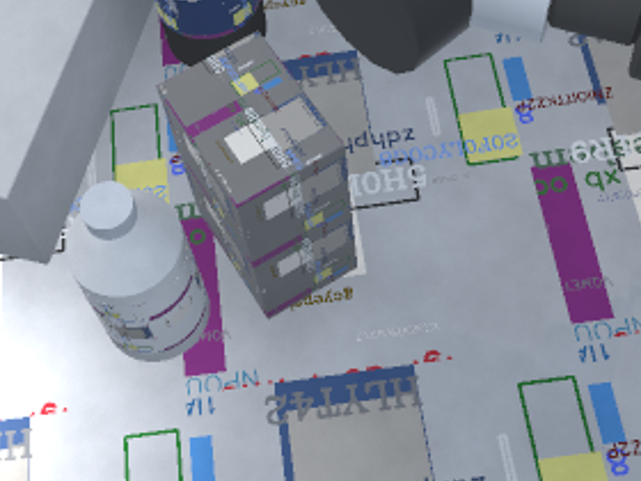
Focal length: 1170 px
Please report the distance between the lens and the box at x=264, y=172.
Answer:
About 625 mm.
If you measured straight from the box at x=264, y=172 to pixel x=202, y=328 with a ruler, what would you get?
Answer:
About 163 mm.
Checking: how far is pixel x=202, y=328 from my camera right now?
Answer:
About 752 mm.
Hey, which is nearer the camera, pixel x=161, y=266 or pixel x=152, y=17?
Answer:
Pixel x=161, y=266.
